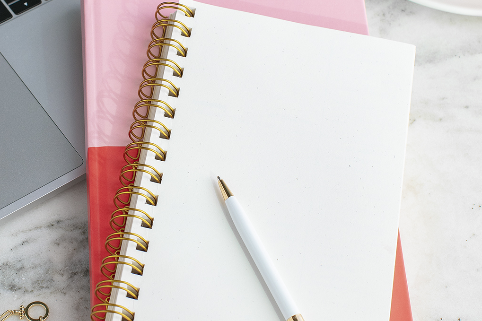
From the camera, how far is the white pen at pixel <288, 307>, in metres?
Somewhere near 0.467 metres.

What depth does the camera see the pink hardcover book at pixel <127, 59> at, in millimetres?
It's 535 millimetres away.

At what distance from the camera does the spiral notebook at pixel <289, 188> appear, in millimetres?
Maybe 497 millimetres.

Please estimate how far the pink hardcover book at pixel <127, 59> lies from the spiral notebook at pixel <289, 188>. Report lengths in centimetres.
That's roughly 11.4 centimetres.

